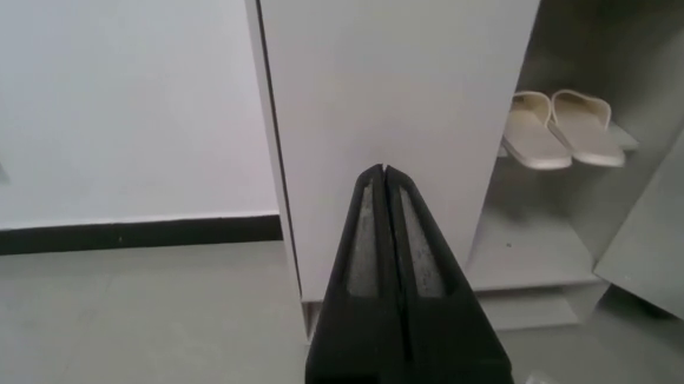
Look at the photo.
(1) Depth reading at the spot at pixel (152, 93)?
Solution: The camera sees the spot at pixel (152, 93) at a depth of 24.8 inches.
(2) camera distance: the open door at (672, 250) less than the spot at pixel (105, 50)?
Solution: Yes.
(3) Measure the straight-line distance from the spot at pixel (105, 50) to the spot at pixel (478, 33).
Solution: From the spot at pixel (105, 50) to the spot at pixel (478, 33) it is 21.2 inches.
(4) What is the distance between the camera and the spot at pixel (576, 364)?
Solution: Relative to the camera, the spot at pixel (576, 364) sits at a depth of 24.6 inches.
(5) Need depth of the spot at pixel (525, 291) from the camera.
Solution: Seen from the camera, the spot at pixel (525, 291) lies at a depth of 27.7 inches.
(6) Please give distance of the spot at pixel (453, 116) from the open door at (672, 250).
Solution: The segment joining the spot at pixel (453, 116) and the open door at (672, 250) has a length of 14.5 inches.
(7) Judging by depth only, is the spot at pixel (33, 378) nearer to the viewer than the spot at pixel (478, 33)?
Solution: No.
